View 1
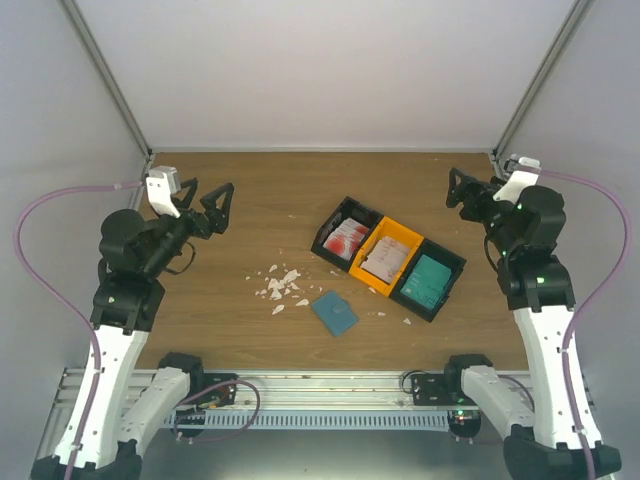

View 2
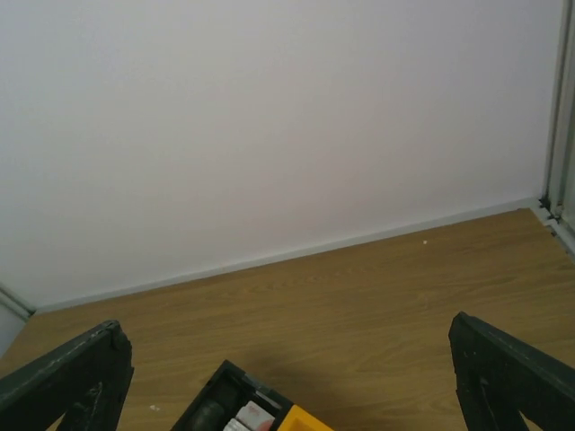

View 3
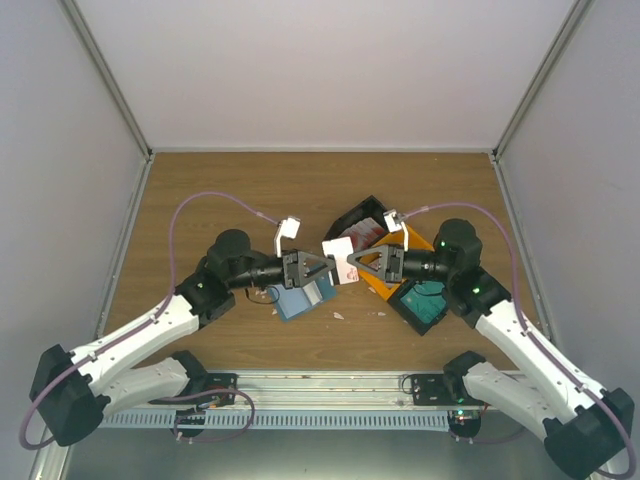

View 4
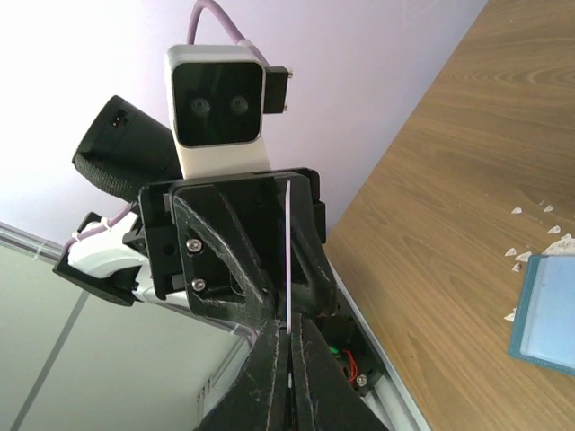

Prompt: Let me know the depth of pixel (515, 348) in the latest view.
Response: It's roughly 330 mm from the lens.

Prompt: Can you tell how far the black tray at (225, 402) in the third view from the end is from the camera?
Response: 464 mm from the camera.

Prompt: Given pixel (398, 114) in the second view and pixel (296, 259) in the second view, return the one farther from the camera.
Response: It's pixel (296, 259) in the second view.

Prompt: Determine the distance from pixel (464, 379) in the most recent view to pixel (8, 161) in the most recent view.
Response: About 809 mm apart.

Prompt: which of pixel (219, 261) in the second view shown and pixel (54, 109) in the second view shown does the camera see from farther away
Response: Pixel (219, 261) in the second view shown is further.

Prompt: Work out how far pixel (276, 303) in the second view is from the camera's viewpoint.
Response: That's 612 mm.

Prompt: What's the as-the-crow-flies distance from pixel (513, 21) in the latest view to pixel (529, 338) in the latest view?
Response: Around 505 mm.

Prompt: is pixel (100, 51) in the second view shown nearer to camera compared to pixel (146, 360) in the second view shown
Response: yes

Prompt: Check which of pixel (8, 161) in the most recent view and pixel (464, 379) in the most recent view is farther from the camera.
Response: It would be pixel (8, 161) in the most recent view.

